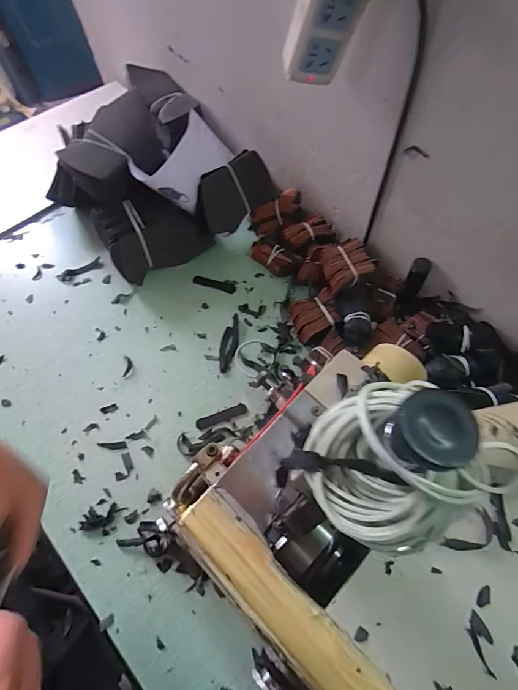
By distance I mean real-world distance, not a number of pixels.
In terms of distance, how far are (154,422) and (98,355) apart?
0.127 m

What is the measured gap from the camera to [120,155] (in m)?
0.494

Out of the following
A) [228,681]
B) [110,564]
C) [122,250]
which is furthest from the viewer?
[122,250]

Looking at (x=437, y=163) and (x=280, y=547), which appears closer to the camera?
(x=280, y=547)

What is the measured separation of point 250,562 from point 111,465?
235 millimetres

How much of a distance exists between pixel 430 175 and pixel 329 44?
166 millimetres

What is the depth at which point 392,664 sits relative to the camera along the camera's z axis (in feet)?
0.822

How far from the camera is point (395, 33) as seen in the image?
0.330m

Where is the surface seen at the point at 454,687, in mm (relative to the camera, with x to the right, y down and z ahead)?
(127, 224, 243)

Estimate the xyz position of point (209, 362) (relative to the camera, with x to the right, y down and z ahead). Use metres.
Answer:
(-0.068, 0.024, 0.506)

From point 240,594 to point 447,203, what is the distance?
1.429 ft

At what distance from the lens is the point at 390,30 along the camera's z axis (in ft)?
1.087

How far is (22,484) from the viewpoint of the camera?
289mm

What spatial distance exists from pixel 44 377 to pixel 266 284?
332 millimetres

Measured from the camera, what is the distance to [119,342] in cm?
51.6

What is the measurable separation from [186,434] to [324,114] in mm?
425

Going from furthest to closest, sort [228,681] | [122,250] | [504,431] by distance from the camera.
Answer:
[122,250], [228,681], [504,431]

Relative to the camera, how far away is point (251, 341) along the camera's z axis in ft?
1.703

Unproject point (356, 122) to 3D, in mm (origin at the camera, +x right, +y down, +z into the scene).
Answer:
(112, -256, 428)

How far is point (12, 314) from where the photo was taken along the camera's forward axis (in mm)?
529

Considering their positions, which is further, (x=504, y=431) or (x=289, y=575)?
(x=289, y=575)

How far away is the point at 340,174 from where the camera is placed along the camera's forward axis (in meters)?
0.501
